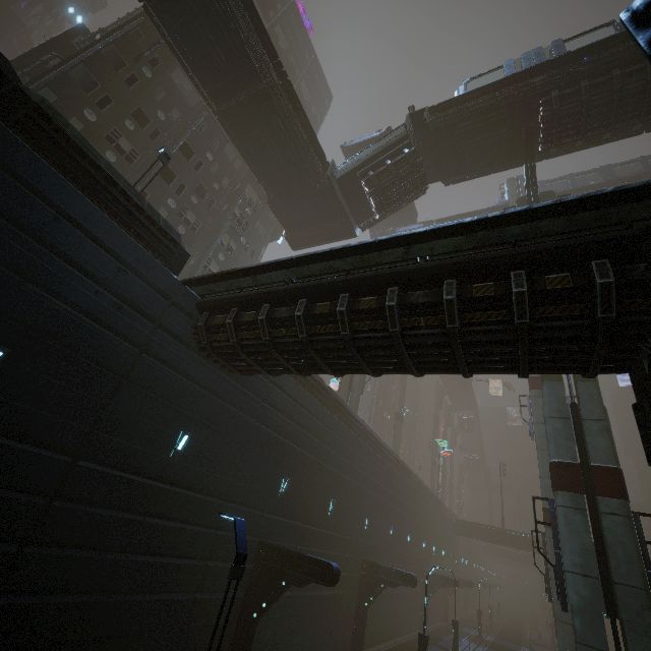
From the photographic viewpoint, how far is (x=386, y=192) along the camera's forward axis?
2266 cm

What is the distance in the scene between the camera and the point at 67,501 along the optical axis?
27.0 ft

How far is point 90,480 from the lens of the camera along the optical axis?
849 cm

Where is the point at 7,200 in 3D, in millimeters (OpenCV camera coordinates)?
(-7294, -2859, 7469)

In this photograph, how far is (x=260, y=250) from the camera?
32.4 meters

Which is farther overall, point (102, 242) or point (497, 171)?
point (497, 171)

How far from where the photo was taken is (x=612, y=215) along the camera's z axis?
248 inches

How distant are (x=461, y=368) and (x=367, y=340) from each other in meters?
2.49

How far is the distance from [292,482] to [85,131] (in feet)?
72.5

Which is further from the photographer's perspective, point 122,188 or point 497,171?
point 497,171

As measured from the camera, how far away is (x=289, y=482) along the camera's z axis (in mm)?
15875

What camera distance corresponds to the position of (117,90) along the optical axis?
781 inches

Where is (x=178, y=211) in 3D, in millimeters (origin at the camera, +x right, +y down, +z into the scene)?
(-10386, -8086, 23000)

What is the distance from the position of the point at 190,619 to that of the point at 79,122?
78.6 feet

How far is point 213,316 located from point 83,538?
681 cm

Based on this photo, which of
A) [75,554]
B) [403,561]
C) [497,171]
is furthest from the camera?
[403,561]

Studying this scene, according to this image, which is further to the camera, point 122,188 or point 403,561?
point 403,561

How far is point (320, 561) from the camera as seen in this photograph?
12289mm

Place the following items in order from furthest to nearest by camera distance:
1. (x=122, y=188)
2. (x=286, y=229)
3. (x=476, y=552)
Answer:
(x=476, y=552) → (x=286, y=229) → (x=122, y=188)

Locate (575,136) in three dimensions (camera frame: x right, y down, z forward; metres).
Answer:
(14.49, -10.95, 18.89)

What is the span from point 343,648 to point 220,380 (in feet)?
63.5

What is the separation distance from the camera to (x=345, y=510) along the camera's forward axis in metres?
21.0

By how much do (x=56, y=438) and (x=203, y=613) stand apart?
8.10m
